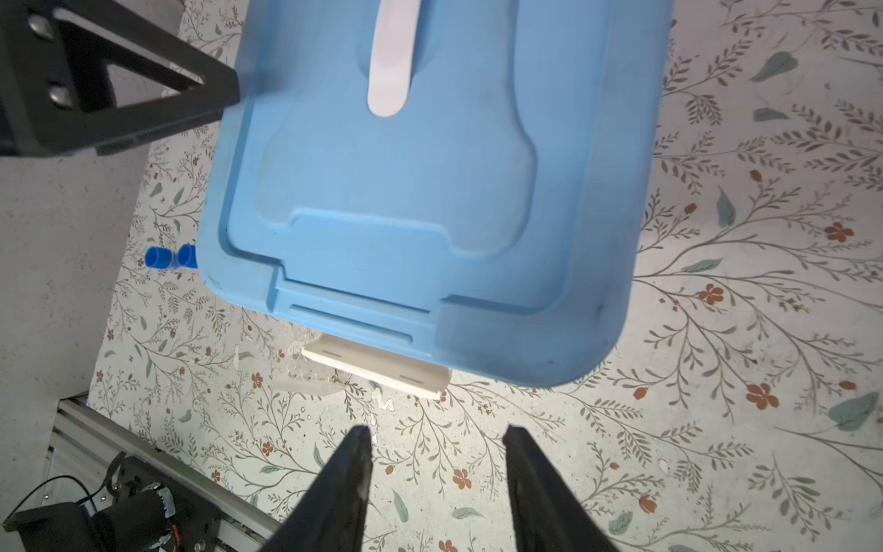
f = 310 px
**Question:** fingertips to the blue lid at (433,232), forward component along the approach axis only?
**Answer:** 70 millimeters or so.

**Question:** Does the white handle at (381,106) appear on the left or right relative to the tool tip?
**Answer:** Left.

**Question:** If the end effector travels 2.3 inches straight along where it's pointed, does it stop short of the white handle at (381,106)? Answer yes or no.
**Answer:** yes

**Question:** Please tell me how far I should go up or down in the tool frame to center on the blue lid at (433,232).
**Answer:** For the arm to point straight at the blue lid at (433,232), its up/down shift in the end effector's frame is 38 millimeters up.

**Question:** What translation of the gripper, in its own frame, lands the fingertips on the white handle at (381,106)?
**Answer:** Move the gripper 26 millimeters left, 86 millimeters up and 113 millimeters forward.

